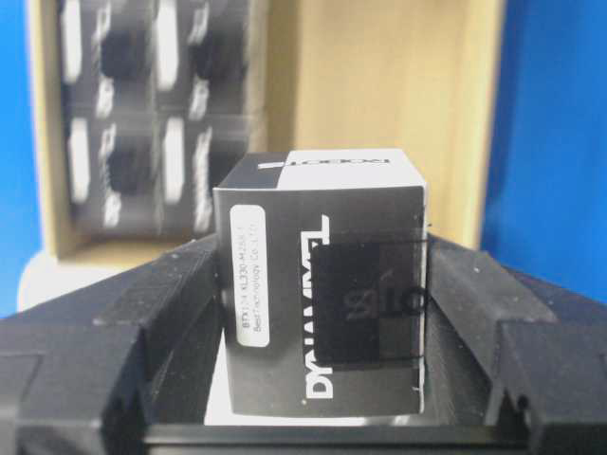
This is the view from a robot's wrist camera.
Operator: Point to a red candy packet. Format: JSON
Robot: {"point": null}
Operator: what is distance between the box at pixel 322,293 and the spot at 472,78
[millimetres] Format: JSON
Robot: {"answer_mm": 218}
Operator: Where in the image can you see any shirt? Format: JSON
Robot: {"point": null}
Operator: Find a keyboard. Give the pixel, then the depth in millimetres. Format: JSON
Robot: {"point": null, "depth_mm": null}
Operator: Depth ordering question: the spot at 94,204 in front of the spot at 395,283 relative to the camera? Format: JSON
Robot: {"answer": false}
